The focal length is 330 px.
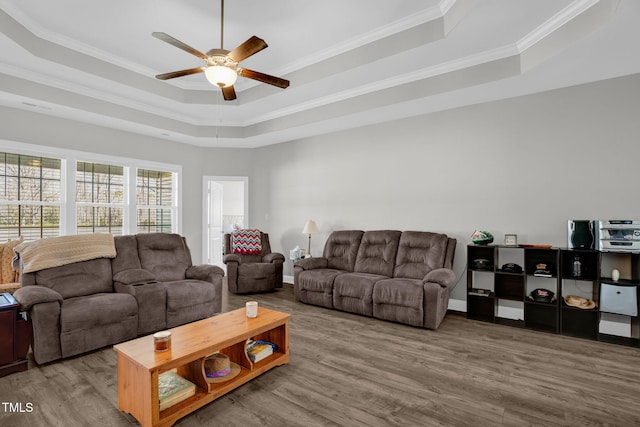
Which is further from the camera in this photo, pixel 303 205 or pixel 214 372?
pixel 303 205

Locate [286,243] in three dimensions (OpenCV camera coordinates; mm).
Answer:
(-652, 584, 6340)

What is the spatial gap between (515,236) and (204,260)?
17.5 ft

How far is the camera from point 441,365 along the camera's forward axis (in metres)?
2.76

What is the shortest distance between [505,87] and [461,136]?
0.83 metres

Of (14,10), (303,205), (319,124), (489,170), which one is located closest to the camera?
(14,10)

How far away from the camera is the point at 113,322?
312 cm

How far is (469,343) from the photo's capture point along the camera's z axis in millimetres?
3252

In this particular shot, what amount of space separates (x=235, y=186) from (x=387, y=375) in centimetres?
718

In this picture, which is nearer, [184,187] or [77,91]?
[77,91]

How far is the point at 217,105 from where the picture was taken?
517 centimetres

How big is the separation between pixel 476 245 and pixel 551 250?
0.75 meters

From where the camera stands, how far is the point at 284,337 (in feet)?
9.08

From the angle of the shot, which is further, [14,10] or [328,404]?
[14,10]

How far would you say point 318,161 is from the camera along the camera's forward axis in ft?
19.3

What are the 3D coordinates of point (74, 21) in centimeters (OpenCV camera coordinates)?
(-252, -197, 334)

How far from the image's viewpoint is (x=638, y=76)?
3.40 metres

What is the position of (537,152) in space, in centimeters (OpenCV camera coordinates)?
(261, -73, 391)

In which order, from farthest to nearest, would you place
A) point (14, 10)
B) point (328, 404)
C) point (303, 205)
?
1. point (303, 205)
2. point (14, 10)
3. point (328, 404)

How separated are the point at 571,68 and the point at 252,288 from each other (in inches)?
192

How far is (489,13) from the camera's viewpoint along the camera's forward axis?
2.76 meters

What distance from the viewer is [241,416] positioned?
6.75ft

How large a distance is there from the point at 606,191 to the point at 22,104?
23.0 ft
